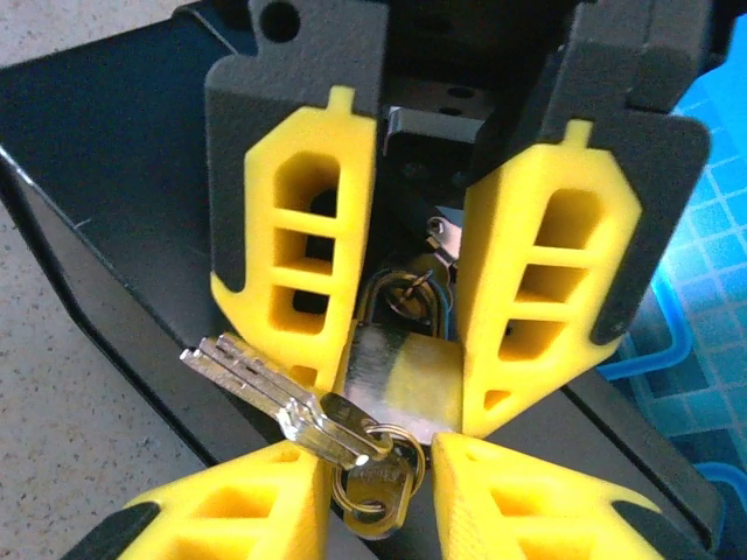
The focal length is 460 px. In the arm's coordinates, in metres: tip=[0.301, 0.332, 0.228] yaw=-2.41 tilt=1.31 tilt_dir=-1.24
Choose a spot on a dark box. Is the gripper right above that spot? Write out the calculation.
Dark box: at (105, 175)
Spot straight below the gripper: (382, 454)
Gap right in the image ≈ -0.057 m
Gap up in the image ≈ 0.063 m
Image right, in the arm's axes = (cos(yaw), sin(yaw)) = (cos(-2.41), sin(-2.41)) = (-0.744, -0.668)
Image up, in the arm's axes = (-sin(yaw), cos(yaw)) = (0.668, -0.744)
Move = gap right * image right + gap up * image up = -0.057 * (-0.744, -0.668) + 0.063 * (0.668, -0.744) = (0.084, -0.009) m
Target = tip + move = (0.301, 0.332) + (0.084, -0.009) = (0.385, 0.323) m
Distance to move = sqrt(0.084^2 + (-0.009)^2) = 0.084 m
Lined up (within 0.02 m)? 0.084 >= 0.02, so no
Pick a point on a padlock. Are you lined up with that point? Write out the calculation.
Padlock: at (397, 373)
Spot straight below the gripper: (382, 454)
Gap right in the image ≈ -0.008 m, after correcting for the viewing angle (in raw pixels, the point is right of the landing spot)
Gap up in the image ≈ 0.012 m
Image right, in the arm's axes = (cos(yaw), sin(yaw)) = (cos(-2.41), sin(-2.41)) = (-0.744, -0.668)
Image up, in the arm's axes = (-sin(yaw), cos(yaw)) = (0.668, -0.744)
Move = gap right * image right + gap up * image up = -0.008 * (-0.744, -0.668) + 0.012 * (0.668, -0.744) = (0.014, -0.004) m
Target = tip + move = (0.301, 0.332) + (0.014, -0.004) = (0.315, 0.328) m
Distance to move = sqrt(0.014^2 + (-0.004)^2) = 0.015 m
Lined up (within 0.02 m)? 0.015 < 0.02, so yes
